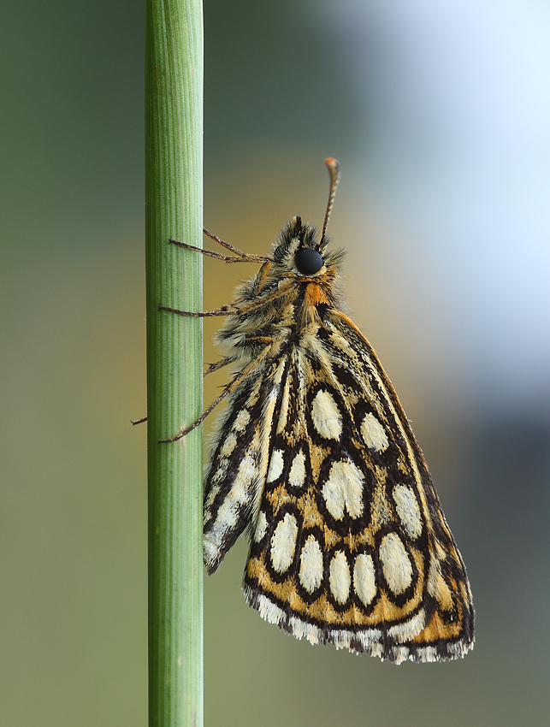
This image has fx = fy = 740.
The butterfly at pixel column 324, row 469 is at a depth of 3.5 centimetres.
